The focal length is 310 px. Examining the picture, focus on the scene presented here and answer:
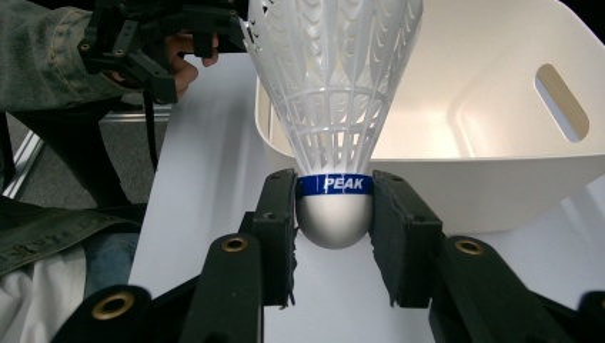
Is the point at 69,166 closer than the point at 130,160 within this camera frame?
Yes

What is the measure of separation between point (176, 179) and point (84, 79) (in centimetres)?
12.9

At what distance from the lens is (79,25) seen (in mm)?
287

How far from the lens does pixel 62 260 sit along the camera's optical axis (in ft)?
1.277

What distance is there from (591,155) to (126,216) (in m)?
0.577

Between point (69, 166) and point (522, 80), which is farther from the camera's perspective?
point (69, 166)

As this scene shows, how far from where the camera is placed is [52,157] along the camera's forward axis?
1.288 m

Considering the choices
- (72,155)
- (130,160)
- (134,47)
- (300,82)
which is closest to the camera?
(300,82)

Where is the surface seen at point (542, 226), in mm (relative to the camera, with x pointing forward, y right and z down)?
(313, 245, 56)

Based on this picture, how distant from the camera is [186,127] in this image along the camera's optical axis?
386 mm

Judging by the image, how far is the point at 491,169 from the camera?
0.190m

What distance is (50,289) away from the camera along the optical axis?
355mm

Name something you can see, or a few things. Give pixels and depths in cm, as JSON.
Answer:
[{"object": "white plastic shuttlecock", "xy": [331, 107], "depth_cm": 8.2}]

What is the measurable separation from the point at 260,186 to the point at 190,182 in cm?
7.8

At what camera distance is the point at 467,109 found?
37.7 centimetres

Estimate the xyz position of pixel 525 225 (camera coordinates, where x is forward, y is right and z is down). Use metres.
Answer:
(0.314, 0.228, 0.055)

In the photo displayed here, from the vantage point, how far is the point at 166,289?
28.2cm

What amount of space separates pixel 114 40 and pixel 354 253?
0.274 m
